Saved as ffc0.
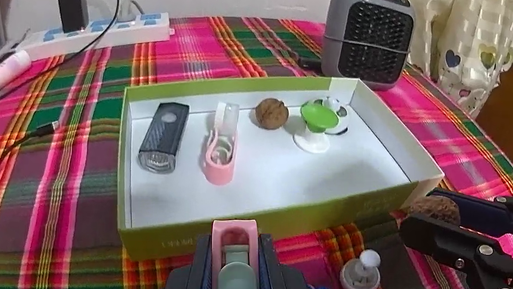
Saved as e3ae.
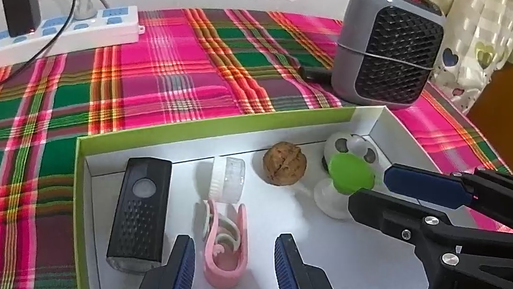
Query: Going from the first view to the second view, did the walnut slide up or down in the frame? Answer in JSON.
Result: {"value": "down"}
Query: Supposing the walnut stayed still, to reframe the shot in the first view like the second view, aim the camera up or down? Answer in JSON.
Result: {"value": "up"}
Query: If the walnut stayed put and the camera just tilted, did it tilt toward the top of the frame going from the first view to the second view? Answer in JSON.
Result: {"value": "yes"}
